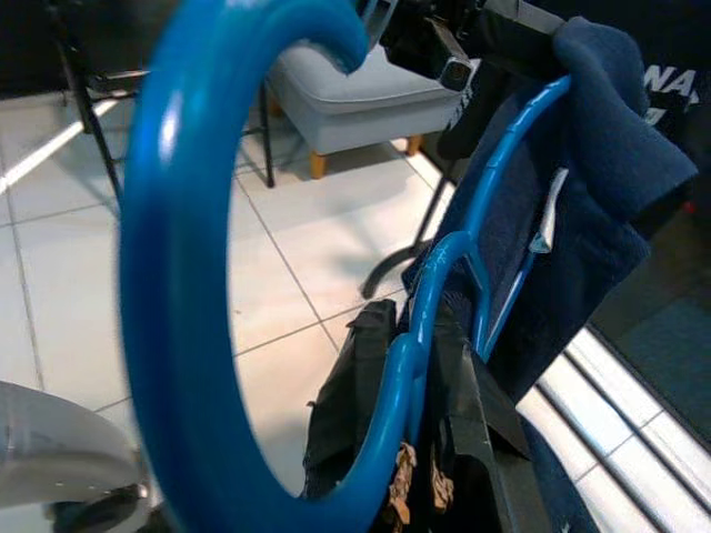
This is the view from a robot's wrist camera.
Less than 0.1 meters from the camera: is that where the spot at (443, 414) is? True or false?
True
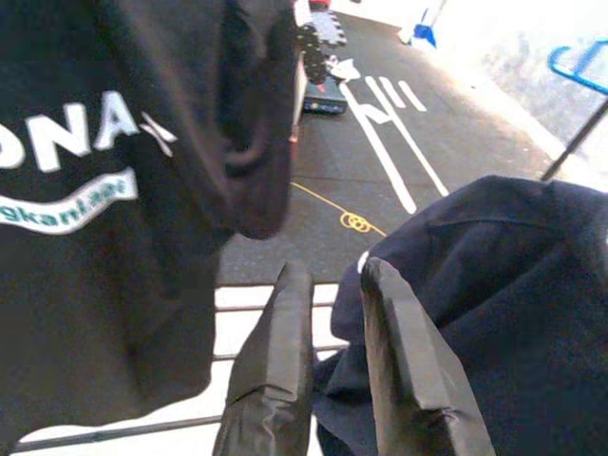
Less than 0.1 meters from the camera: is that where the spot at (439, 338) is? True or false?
True
